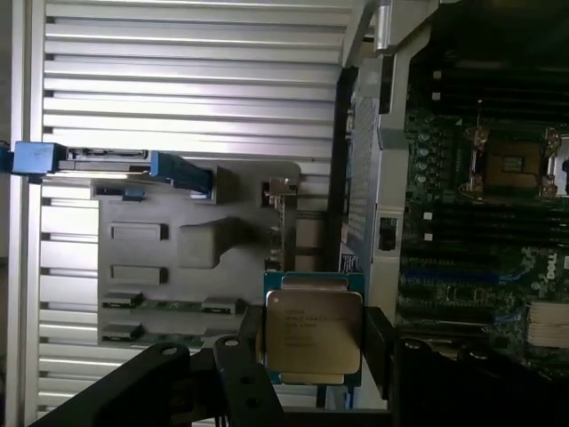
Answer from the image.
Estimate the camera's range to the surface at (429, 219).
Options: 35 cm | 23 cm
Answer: 35 cm
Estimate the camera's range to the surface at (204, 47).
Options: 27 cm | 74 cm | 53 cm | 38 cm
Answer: 38 cm
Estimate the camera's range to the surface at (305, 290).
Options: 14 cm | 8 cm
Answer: 14 cm
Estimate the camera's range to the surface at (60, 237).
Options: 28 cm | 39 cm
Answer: 39 cm
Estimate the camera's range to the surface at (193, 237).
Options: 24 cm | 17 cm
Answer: 24 cm
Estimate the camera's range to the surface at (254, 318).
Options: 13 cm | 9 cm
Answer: 13 cm
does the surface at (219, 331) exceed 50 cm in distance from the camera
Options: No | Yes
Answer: No
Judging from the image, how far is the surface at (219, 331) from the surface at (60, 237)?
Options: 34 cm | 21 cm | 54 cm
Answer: 21 cm
